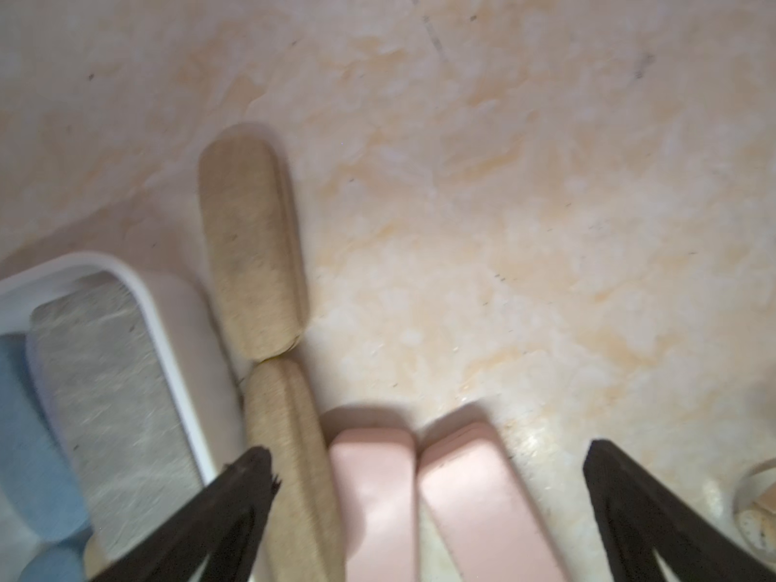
the pink case @ [471, 488] up/down from approach axis (gripper frame) (centimetres) = down by 14.2
the pink case @ [471, 488] left-right relation to gripper = right
